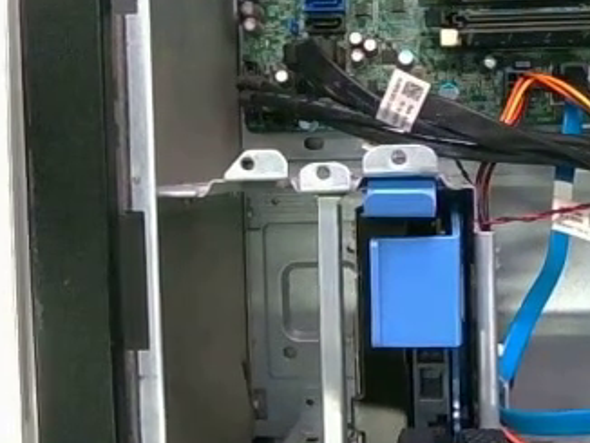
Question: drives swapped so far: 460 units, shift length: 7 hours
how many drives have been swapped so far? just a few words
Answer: 460 units so far

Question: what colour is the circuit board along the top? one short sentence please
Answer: the circuit board is green.

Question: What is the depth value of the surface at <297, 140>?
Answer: 32.6 centimeters

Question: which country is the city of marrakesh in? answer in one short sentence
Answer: marrakesh is in morocco.

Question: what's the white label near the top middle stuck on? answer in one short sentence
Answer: the white label is on the thick black wiring.

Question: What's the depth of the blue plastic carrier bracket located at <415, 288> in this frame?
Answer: 16.9 centimeters

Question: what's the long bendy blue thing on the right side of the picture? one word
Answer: cable

